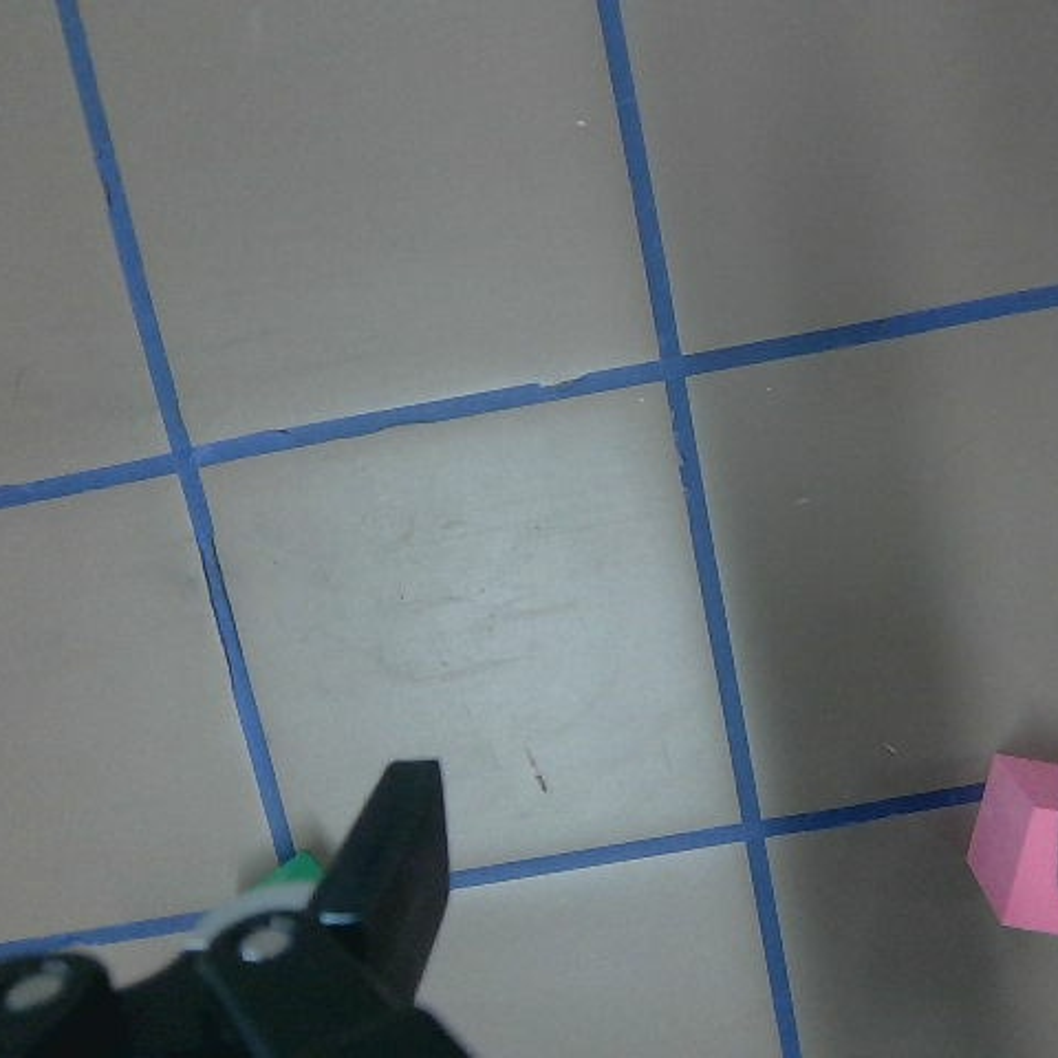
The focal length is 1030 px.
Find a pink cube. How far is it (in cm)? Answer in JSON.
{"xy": [1017, 843], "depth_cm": 46.2}
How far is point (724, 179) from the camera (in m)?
0.464
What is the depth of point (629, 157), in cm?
46.2
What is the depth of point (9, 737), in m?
0.514
